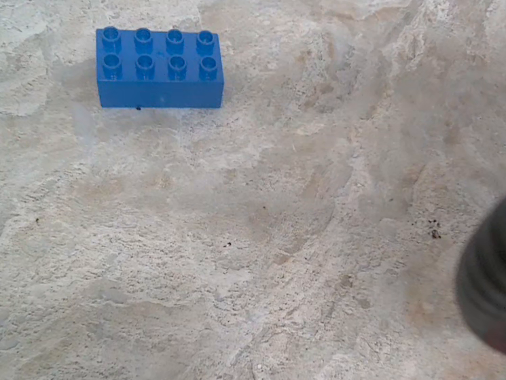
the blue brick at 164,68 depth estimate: 8.9 inches
